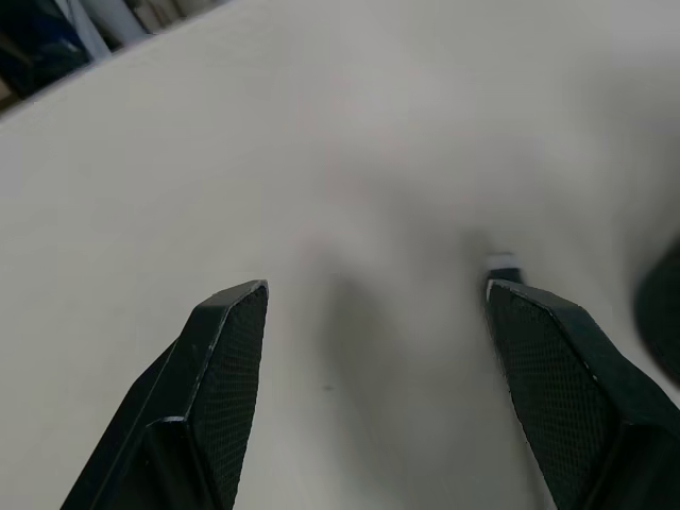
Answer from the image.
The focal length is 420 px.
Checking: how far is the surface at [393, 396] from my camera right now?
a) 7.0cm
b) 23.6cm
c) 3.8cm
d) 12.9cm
d
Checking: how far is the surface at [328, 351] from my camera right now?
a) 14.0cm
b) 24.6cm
a
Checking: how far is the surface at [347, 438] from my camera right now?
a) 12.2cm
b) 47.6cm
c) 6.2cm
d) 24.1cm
a
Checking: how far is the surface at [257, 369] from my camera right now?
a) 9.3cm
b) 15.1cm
a
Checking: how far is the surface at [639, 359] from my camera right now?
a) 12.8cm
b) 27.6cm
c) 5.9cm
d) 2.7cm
a
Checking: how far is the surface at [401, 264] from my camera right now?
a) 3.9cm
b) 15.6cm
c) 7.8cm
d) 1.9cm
b
